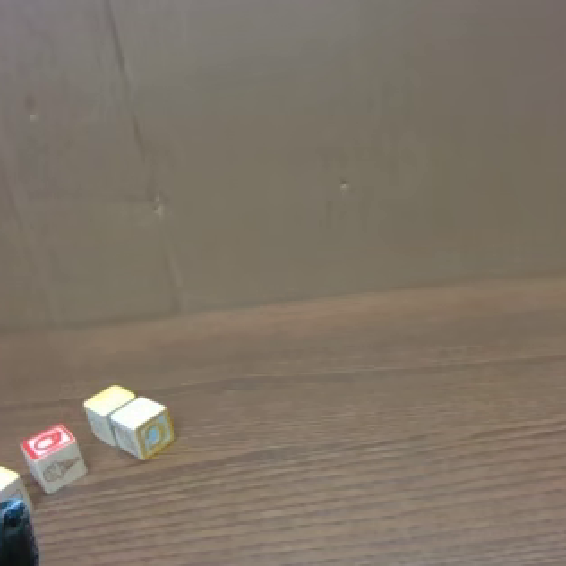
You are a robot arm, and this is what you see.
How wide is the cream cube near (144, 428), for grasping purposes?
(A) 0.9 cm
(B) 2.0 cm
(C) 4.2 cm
(C) 4.2 cm
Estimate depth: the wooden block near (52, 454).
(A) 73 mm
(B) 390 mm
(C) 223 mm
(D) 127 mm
(B) 390 mm
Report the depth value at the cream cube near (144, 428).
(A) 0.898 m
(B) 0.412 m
(B) 0.412 m
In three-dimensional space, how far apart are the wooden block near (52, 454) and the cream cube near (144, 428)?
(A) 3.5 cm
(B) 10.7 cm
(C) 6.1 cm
(C) 6.1 cm
